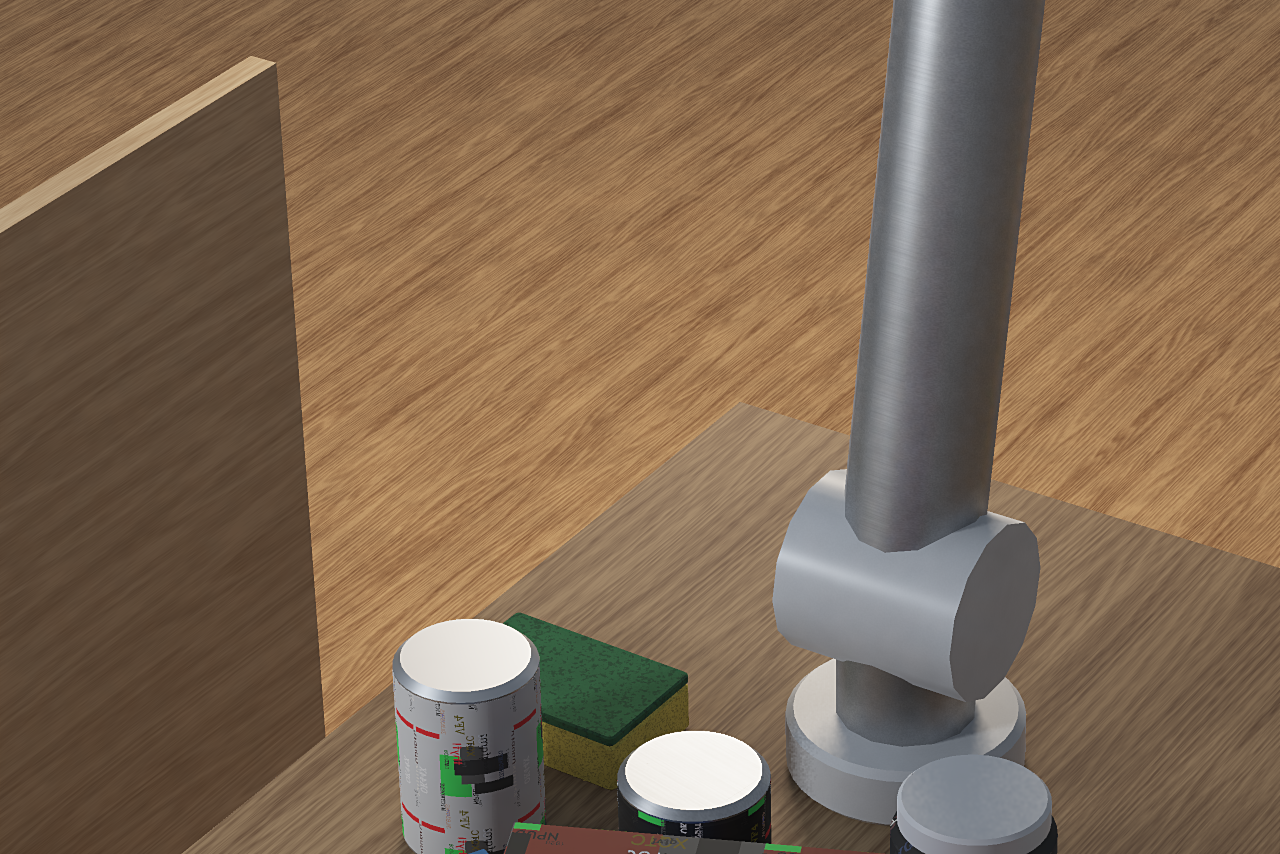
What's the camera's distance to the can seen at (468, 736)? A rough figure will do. 2.2 m
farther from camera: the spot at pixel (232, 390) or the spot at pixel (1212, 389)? the spot at pixel (1212, 389)
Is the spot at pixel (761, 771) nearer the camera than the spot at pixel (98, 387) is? yes
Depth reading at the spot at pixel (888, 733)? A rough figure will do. 2.2 m
